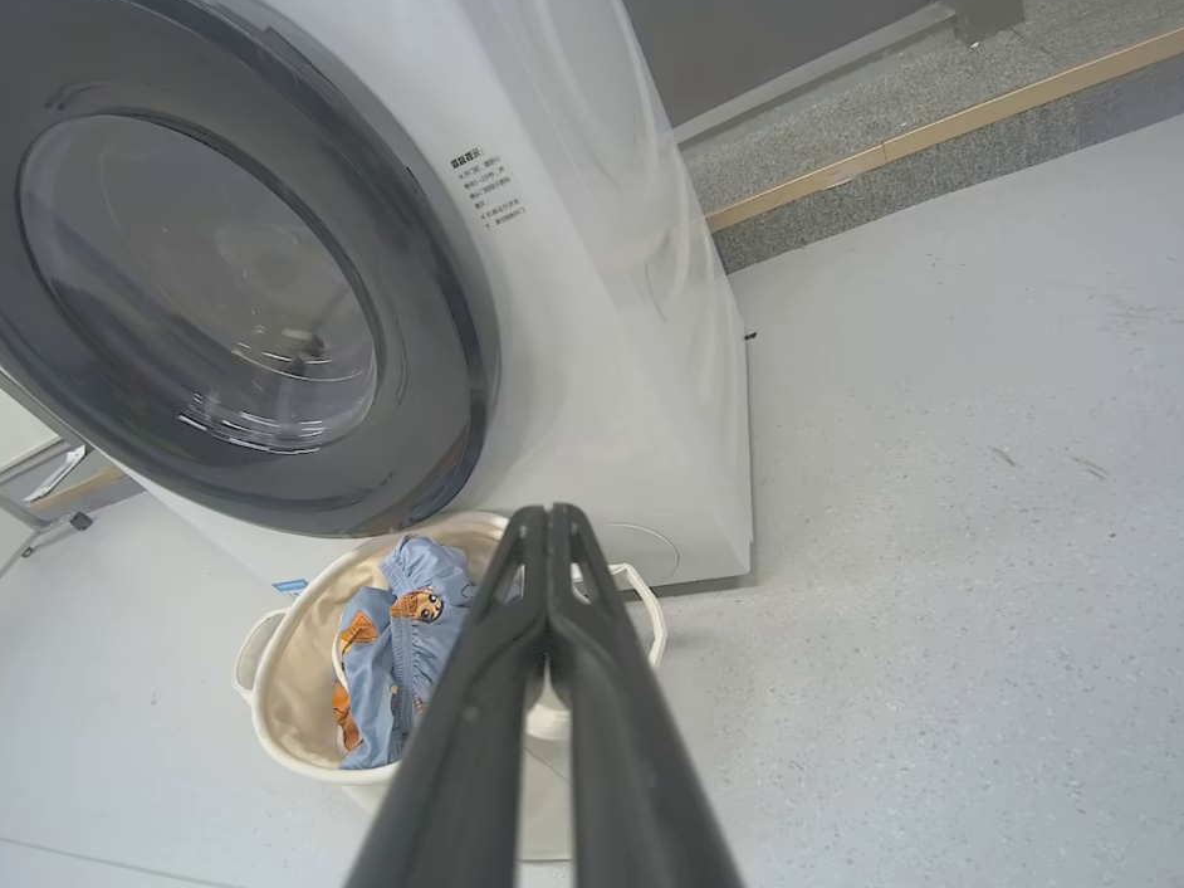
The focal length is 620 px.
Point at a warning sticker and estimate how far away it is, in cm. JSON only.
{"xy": [483, 172], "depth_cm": 37.8}
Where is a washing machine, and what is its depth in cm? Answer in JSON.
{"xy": [321, 232], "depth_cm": 39.7}
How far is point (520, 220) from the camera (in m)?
0.395
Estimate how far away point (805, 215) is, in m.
0.976
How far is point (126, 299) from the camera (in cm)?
55.5
